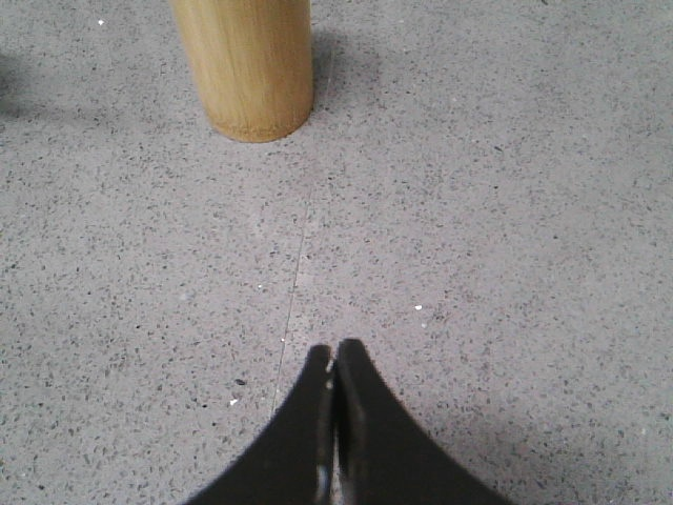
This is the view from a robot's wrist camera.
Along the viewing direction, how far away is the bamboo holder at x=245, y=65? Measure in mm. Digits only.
296
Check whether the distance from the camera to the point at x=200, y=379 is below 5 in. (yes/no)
no
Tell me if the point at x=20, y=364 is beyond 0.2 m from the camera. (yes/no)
yes
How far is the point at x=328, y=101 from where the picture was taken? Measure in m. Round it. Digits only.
0.38
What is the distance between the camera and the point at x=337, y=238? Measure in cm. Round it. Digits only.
32
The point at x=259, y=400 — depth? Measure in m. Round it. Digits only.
0.27
